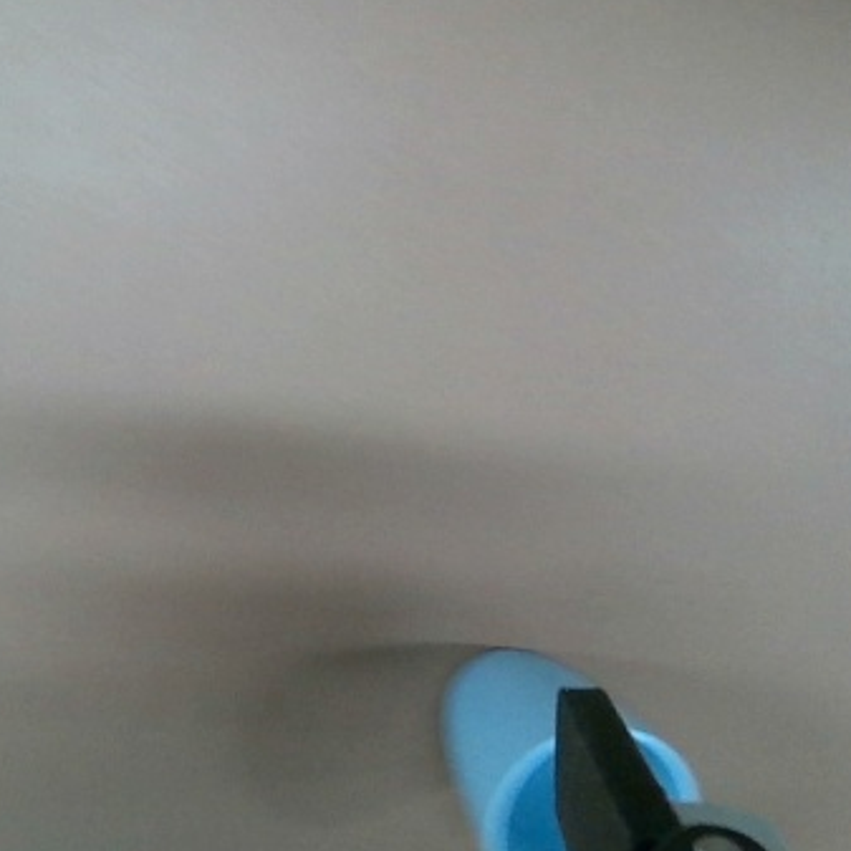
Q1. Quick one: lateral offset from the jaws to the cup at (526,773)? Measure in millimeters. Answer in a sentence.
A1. The lateral offset of the cup at (526,773) from the gripper fingertips is 76 mm right.

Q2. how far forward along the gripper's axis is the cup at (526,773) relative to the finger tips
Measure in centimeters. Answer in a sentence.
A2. The cup at (526,773) lies ahead of the gripper tips, along the gripper axis, by 15.9 cm.

